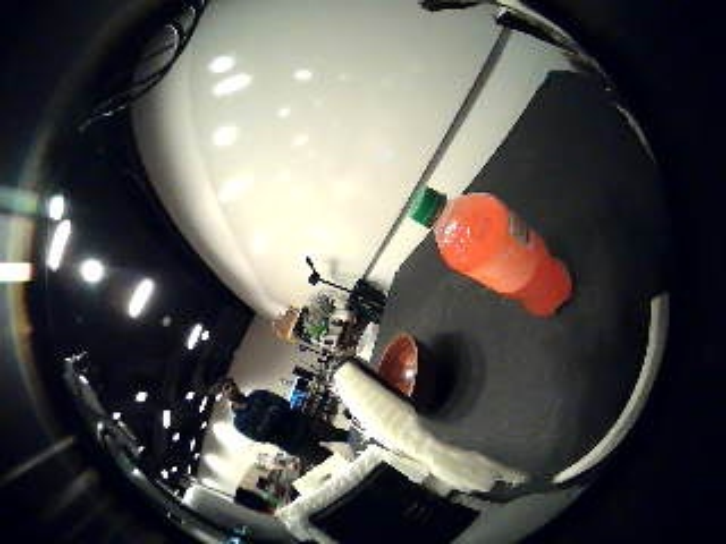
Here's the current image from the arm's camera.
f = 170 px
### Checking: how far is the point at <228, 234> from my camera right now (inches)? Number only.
58.2

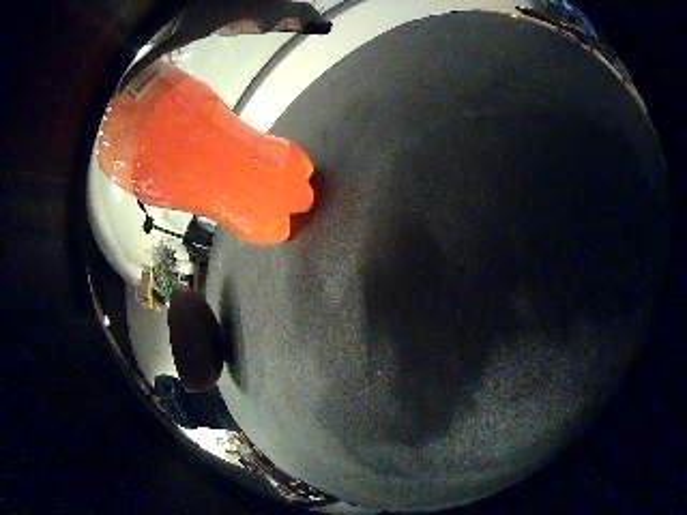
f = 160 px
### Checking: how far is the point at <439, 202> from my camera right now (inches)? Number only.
2.4

